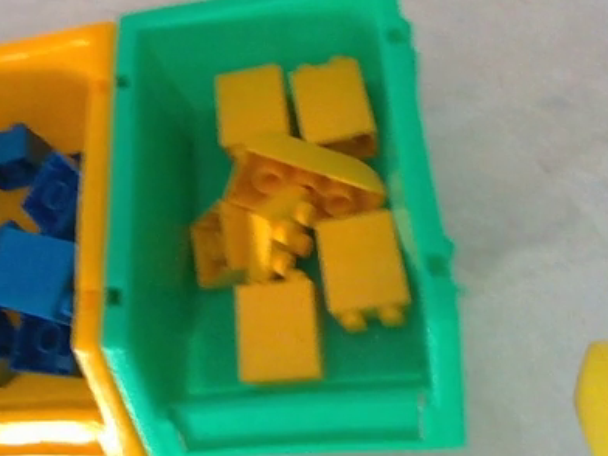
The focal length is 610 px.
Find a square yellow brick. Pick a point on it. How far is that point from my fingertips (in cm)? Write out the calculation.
Where the fingertips would meet: at (270, 377), depth ≈ 9.3 cm
Square yellow brick: at (276, 320), depth ≈ 24.3 cm
Forward = object depth - fingertip depth = 24.3 - 9.3 = 15.0 cm
Right of the fingertips ≈ 0.5 cm
Down from the fingertips ≈ 3.4 cm
Straight-line distance = √(forward² + right² + down²) = √(15.0² + 0.5² + 3.4²) = 15.4 cm
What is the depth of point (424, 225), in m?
0.20
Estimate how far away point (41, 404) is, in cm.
25.6
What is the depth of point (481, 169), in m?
0.28
